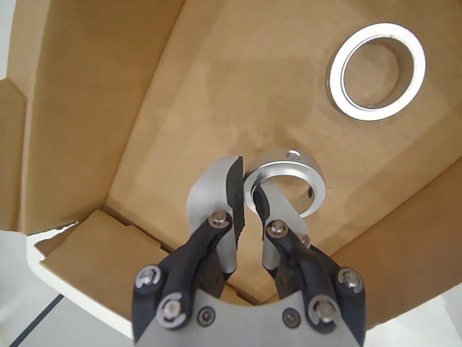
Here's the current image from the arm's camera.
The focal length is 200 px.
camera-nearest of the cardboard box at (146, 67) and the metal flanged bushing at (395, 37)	metal flanged bushing
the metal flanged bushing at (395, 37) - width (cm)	4.9
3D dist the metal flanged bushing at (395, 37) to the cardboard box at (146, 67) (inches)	5.7
